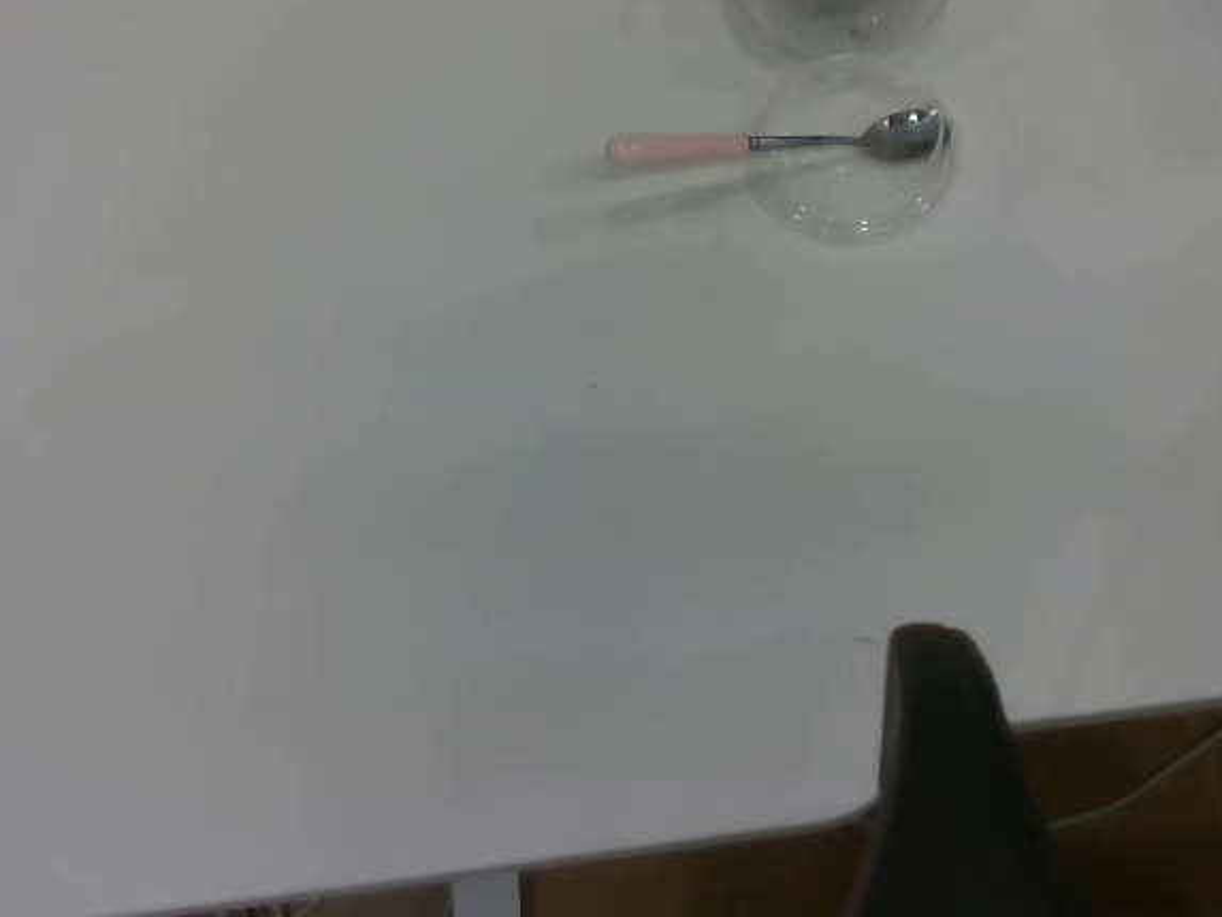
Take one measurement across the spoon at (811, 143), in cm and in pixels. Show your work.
Actual size ~ 14.2 cm
Opposite edges: (611, 161), (949, 131)
Size in the image = sqrt((949 - 611)**2 + (161 - 131)**2) = 339 px
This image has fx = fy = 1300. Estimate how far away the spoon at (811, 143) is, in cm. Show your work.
Distance = focal length * actual size / size in the image = 1300 * 14.2 / 339 = 54.5 cm
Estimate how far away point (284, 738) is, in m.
0.462
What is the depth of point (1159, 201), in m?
0.536
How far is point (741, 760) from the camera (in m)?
0.446
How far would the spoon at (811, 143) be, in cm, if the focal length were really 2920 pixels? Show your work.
Distance = focal length * actual size / size in the image = 2920 * 14.2 / 339 = 122.3 cm
